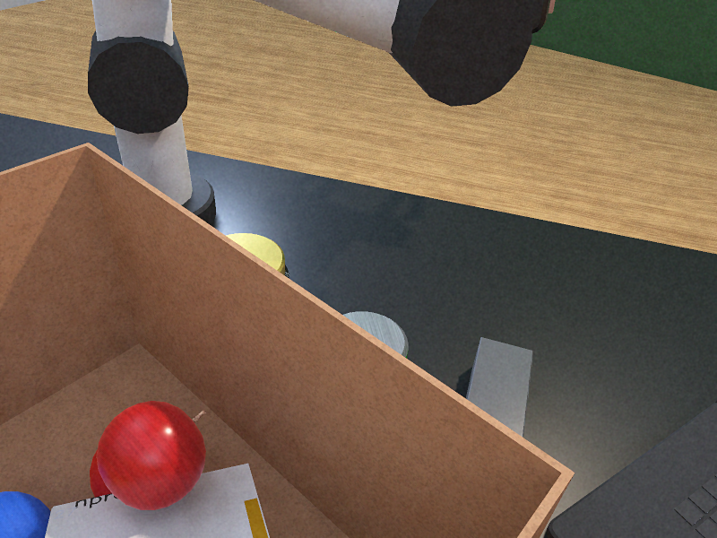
Operator: The surface at [211, 461] closer than 33 centimetres to the lens? Reply YES or NO.
Robot: NO
Operator: The surface at [501, 101] closer than 100 centimetres to the lens? Reply YES or NO.
Robot: NO
Operator: The surface at [163, 284] closer than 93 centimetres to the lens? Reply YES or NO.
Robot: YES
Operator: The surface at [496, 74] closer than 100 centimetres to the lens? Reply YES or NO.
Robot: YES
Operator: The surface at [533, 456] closer than 10 centimetres to the lens? Reply YES or NO.
Robot: NO
Operator: The surface at [170, 533] closer than 46 centimetres to the lens? Reply YES or NO.
Robot: YES
Operator: depth of the surface at [467, 106]
Robot: About 259 centimetres from the camera.
Operator: How far off is the surface at [211, 461] from the surface at [501, 101]?
Robot: Straight line: 249 centimetres.
